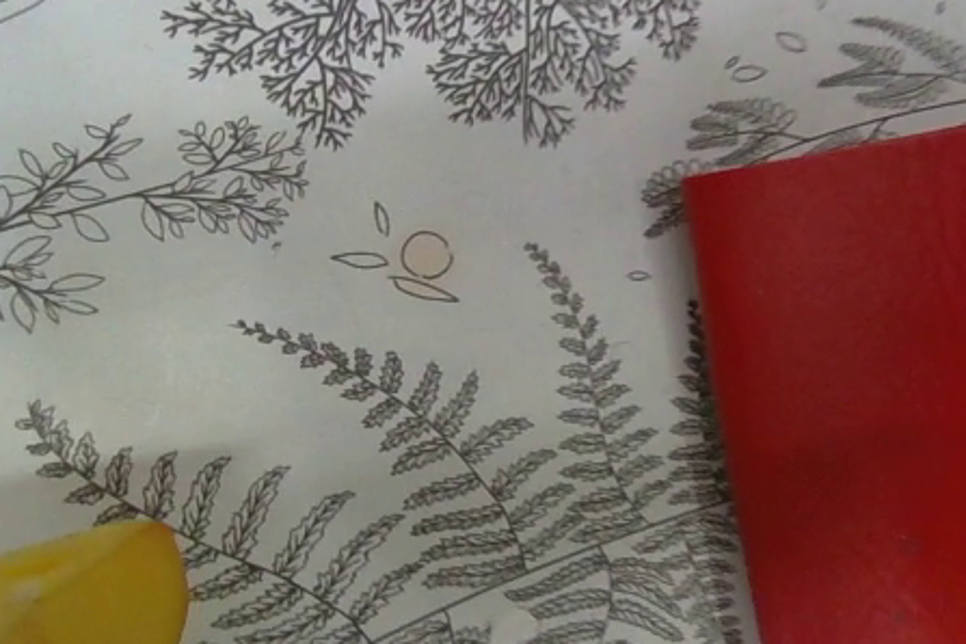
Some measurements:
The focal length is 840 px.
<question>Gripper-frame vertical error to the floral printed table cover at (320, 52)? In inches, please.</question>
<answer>1.7 inches up</answer>
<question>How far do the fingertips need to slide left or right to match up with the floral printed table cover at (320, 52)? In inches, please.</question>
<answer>1.6 inches left</answer>
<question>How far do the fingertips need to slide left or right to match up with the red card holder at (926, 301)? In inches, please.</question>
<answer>2.0 inches right</answer>
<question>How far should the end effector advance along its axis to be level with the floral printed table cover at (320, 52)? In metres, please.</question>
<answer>0.054 metres</answer>
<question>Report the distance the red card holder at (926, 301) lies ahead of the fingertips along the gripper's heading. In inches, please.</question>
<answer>1.7 inches</answer>
